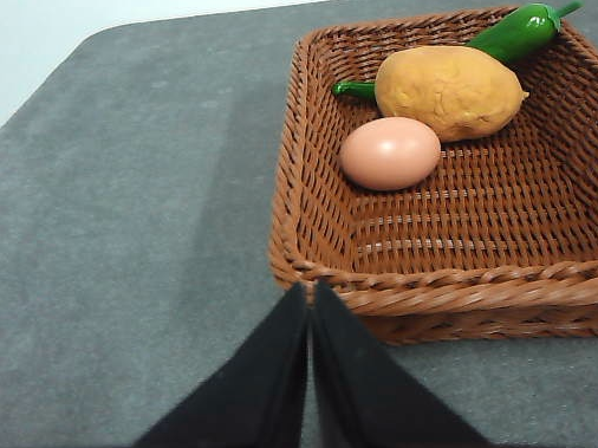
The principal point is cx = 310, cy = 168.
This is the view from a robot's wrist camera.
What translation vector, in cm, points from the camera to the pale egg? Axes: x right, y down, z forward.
(4.5, -0.9, 30.6)
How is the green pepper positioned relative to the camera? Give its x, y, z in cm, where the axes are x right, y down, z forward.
(14.4, -9.4, 36.7)
